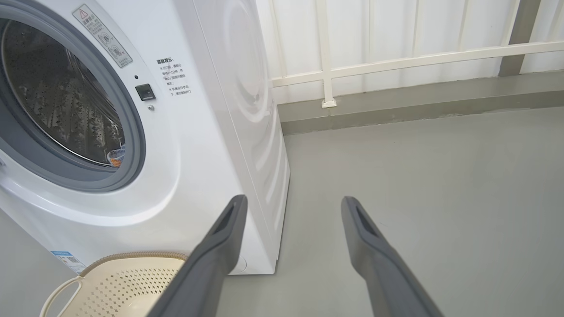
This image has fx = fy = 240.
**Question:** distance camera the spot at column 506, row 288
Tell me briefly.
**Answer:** 41.9 cm.

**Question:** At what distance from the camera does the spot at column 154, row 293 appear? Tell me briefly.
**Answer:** Close to 56.5 cm.

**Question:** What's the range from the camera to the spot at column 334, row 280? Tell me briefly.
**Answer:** Roughly 51.4 cm from the viewpoint.

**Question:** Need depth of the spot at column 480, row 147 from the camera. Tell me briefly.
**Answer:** Estimated at 79.4 cm.

